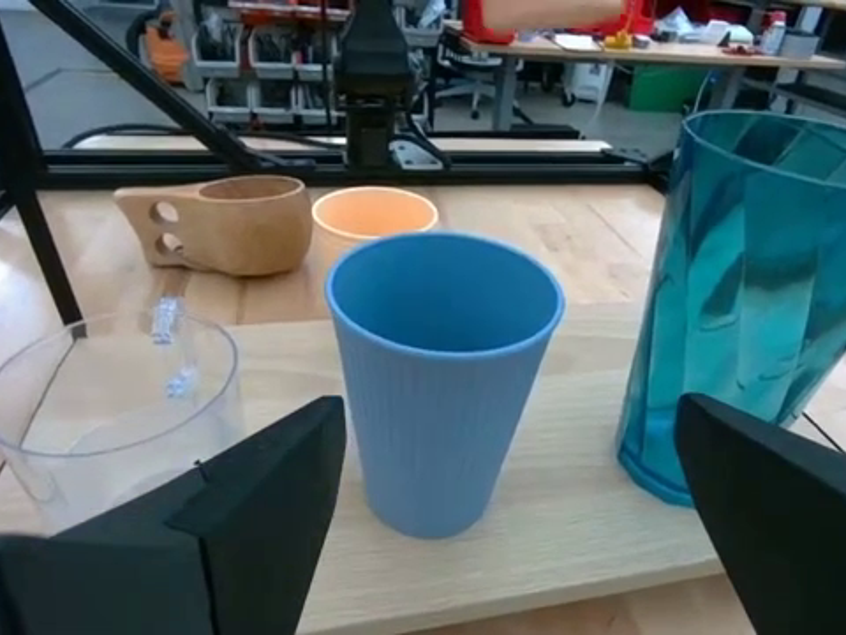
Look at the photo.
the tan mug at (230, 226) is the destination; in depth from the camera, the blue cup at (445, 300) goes farther
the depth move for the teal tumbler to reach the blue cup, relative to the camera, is farther
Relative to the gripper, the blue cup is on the left.
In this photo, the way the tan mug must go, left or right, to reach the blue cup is right.
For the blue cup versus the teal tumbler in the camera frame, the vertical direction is down.
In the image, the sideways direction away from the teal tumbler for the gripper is left.
